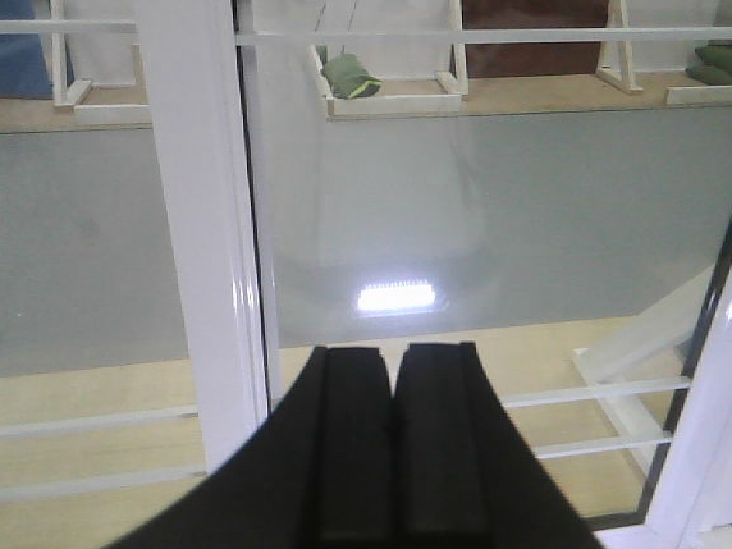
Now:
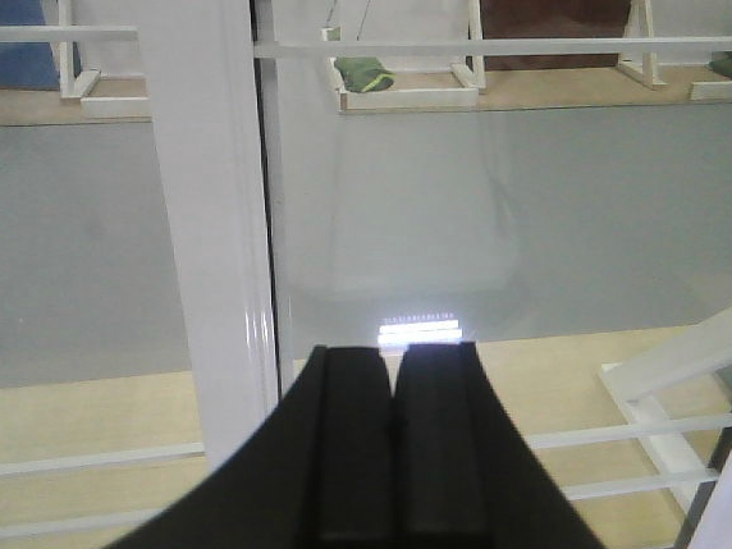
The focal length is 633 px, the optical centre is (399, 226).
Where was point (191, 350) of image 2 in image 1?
[185, 332]
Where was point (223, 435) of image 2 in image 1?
[215, 416]
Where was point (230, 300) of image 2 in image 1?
[222, 284]
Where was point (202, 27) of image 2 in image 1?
[195, 30]
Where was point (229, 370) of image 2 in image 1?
[221, 352]
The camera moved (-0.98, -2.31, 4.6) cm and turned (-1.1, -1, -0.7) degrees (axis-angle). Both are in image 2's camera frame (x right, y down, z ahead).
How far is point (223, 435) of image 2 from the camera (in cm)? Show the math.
In image 1: (215, 416)
Lens distortion: small
Without the rotation = (215, 416) rotated by (1.1, 1, 0.7) degrees = (226, 400)
Shift in y = 400 - 435 = -35 px
Pixels from centre = 400 - 226 = 174 px
Depth = (focal length × move down - pixels from centre × move ahead) / shift = (633 × (-2.31) - 174 × 4.6) / (-35) = (-1462.23 - 800.4) / (-35) = -2262.63 / (-35) = 64.6 cm
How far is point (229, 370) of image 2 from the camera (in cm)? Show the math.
In image 1: (221, 352)
Lens distortion: small
Without the rotation = (221, 352) rotated by (1.1, 1, 0.7) degrees = (232, 337)
Shift in y = 337 - 370 = -33 px
Pixels from centre = 337 - 226 = 111 px
Depth = (focal length × move down - pixels from centre × move ahead) / shift = (633 × (-2.31) - 111 × 4.6) / (-33) = (-1462.23 - 510.6) / (-33) = -1972.83 / (-33) = 59.8 cm
